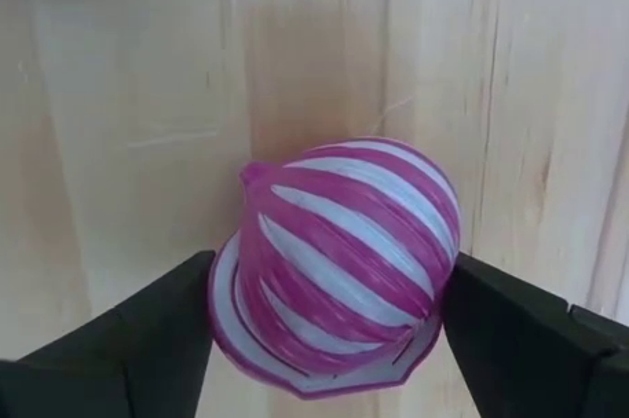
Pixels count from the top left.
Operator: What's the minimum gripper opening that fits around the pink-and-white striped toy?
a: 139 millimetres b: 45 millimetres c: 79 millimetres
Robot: b
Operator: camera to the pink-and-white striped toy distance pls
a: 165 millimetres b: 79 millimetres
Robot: b
